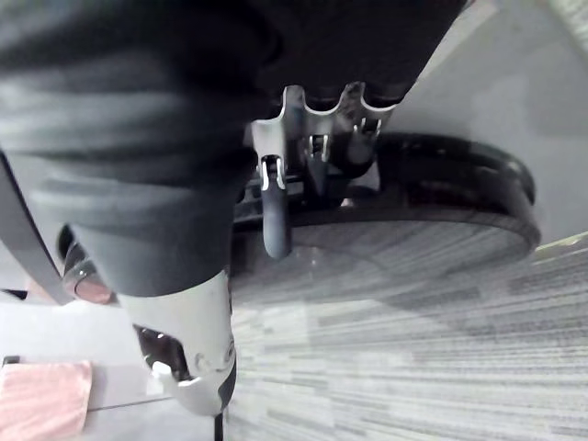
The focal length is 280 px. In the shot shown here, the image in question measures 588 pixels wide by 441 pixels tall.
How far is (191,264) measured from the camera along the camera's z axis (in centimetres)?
6.4

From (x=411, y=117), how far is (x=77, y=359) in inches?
66.25

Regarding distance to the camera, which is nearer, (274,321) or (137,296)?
(137,296)

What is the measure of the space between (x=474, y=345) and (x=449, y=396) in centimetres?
12.1

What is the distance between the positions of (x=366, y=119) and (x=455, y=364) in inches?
24.73

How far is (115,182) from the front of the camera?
52mm

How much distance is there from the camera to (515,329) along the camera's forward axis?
48.1cm

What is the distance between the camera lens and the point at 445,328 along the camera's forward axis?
586 mm

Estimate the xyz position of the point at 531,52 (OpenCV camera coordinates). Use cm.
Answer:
(13.2, -9.5, 14.7)

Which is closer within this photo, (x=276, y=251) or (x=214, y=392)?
(x=214, y=392)

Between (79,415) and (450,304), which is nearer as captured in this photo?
(450,304)

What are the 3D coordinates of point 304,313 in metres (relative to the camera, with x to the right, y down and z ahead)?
(0.065, 0.304, 1.009)

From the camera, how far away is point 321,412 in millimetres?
876

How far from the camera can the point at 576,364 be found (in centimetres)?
40.9

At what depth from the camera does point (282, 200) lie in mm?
121

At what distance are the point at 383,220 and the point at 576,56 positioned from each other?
0.141 meters

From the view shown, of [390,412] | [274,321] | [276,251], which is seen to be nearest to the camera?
[276,251]

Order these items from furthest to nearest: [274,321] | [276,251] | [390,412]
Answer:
[274,321] > [390,412] > [276,251]

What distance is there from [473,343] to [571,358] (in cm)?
14.3

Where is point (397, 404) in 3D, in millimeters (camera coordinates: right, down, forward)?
(263, 416, 660)

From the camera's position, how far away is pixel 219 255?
0.068 meters

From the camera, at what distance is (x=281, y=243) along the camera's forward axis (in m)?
0.116

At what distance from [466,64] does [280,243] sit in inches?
5.60
